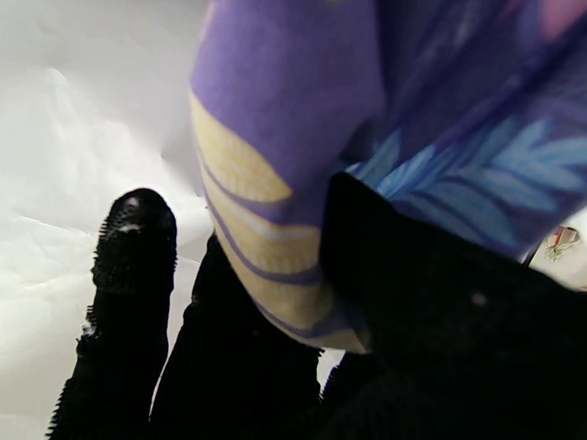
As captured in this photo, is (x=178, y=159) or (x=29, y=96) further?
(x=178, y=159)

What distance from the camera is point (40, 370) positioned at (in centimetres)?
58.6

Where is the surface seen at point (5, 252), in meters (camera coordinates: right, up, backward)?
(-0.466, -0.052, -0.484)

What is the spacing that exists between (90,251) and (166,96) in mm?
309

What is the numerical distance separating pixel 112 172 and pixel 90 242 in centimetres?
14.0

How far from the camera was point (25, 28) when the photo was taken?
38.5 cm

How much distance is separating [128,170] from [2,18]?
0.825ft

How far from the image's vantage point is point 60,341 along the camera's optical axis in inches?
23.29

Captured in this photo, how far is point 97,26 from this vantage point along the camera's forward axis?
43.6cm

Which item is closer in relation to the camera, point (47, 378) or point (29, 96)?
point (29, 96)

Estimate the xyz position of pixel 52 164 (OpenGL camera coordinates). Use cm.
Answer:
(-36.5, 8.4, -46.6)

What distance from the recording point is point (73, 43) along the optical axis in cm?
42.1

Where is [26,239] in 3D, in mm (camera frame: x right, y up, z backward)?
(-437, -33, -495)

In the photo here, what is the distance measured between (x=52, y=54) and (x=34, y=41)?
2.3cm

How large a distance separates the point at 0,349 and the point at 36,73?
49.8 cm

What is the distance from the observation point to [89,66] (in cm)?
44.2

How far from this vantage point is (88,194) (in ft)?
1.71

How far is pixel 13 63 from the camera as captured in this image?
38.7 centimetres

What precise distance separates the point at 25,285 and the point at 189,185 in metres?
0.34

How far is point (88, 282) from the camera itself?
0.59 meters
